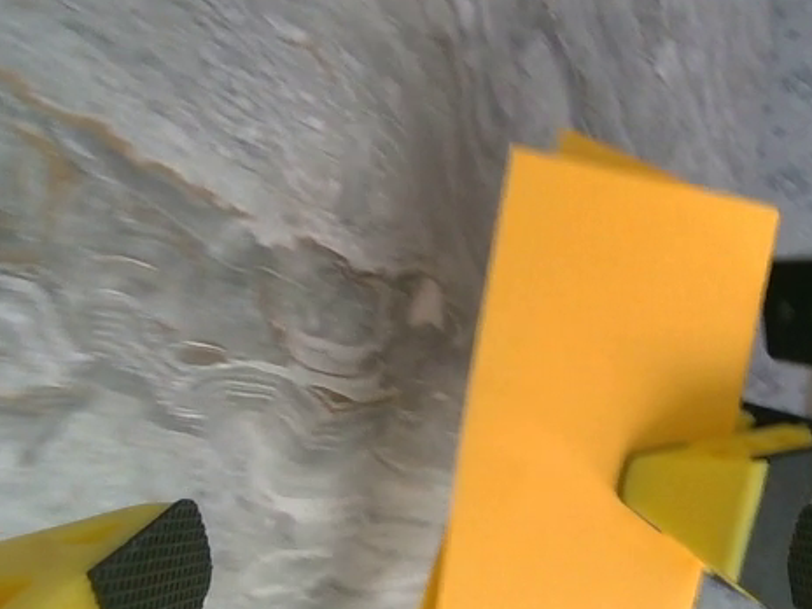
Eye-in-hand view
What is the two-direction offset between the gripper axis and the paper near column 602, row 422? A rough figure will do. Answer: Shift 0.03 m right and 0.05 m down.
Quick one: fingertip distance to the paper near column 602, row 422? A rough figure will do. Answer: The paper near column 602, row 422 is 0.12 m away.
